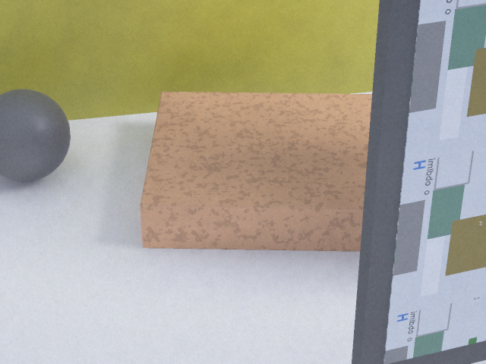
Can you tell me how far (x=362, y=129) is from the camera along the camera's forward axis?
25.64 inches

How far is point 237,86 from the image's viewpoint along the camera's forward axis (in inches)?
28.73

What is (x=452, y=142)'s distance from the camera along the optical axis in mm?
339

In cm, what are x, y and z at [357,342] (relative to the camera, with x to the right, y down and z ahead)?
(4.1, 5.8, 38.3)

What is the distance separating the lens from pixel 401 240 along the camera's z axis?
355 millimetres

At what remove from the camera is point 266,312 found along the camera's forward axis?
1.825 ft

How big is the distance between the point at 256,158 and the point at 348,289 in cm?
10.1

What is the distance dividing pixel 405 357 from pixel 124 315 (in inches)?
8.13

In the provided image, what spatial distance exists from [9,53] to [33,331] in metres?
0.22

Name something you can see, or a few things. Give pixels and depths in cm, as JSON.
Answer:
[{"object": "box", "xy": [257, 171], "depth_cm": 61.2}]

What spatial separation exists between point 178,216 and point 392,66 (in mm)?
289

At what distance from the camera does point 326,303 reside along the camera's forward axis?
1.845 feet

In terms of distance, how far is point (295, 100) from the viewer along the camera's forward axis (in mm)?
681

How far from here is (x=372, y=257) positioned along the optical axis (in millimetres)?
356

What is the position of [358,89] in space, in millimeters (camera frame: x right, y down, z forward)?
(82, -66, 750)

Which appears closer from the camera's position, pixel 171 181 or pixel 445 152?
pixel 445 152

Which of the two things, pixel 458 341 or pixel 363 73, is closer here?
pixel 458 341

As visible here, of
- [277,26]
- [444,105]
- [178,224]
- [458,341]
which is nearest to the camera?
[444,105]
